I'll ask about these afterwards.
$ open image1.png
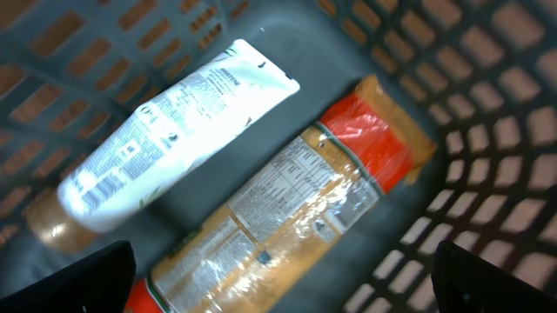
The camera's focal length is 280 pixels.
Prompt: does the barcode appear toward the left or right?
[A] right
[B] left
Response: B

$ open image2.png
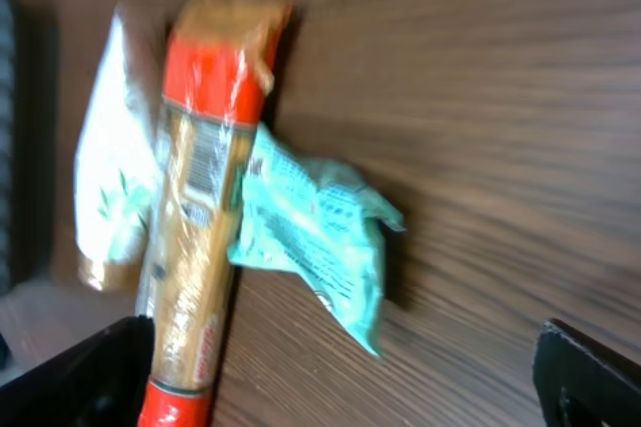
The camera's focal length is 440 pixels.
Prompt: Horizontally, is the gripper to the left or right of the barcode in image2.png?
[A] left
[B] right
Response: B

